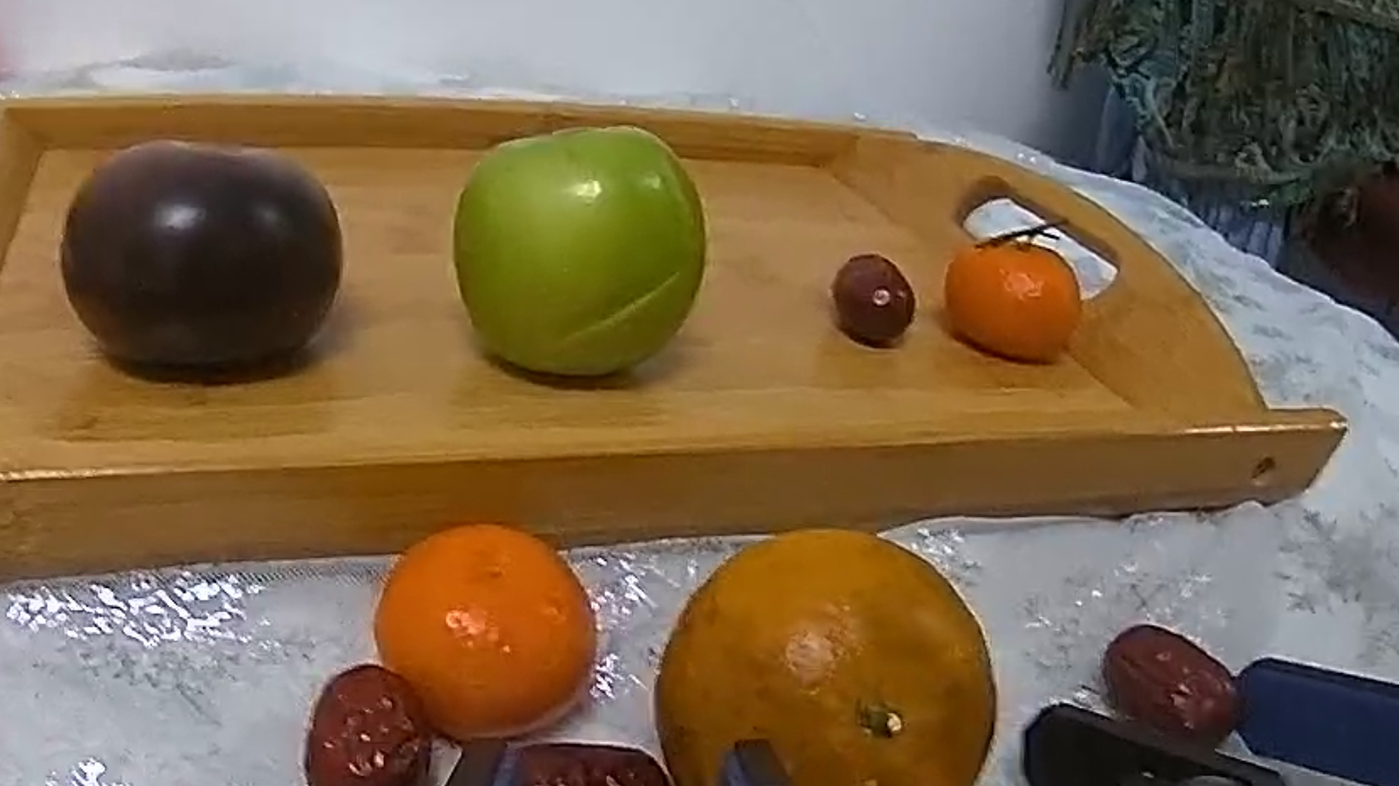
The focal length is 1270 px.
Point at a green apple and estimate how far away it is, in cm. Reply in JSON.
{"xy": [580, 252], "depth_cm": 27.1}
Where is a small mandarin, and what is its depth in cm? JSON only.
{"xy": [1011, 303], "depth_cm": 34.2}
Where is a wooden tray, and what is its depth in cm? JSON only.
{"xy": [467, 480], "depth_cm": 23.0}
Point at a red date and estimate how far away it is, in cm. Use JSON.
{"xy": [872, 298], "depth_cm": 33.9}
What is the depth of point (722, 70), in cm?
80.4
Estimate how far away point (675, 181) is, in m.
0.282
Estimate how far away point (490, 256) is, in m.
0.276
